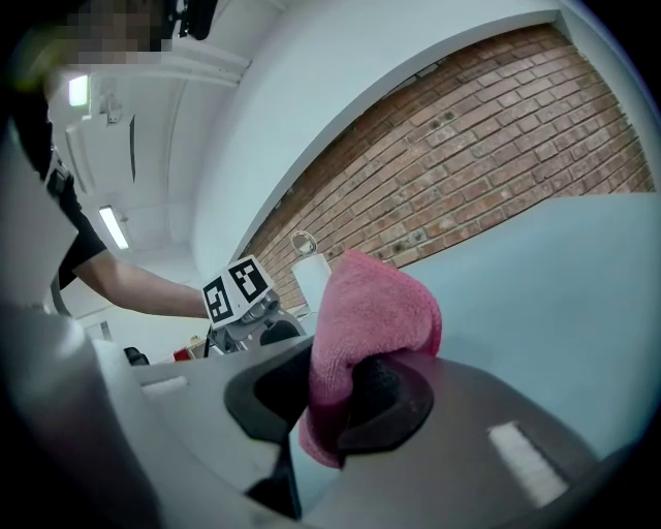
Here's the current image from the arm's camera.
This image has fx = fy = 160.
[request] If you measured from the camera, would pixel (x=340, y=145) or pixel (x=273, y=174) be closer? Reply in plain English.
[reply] That's pixel (x=340, y=145).
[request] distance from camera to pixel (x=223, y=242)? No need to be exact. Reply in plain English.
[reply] The camera is 141cm from pixel (x=223, y=242).
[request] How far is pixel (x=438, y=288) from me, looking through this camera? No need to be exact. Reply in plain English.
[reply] The depth is 27cm.
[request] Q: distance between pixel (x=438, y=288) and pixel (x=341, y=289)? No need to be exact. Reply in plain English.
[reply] Straight line: 27cm.
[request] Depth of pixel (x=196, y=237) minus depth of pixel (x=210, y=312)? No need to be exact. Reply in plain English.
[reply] It's 207cm deeper.
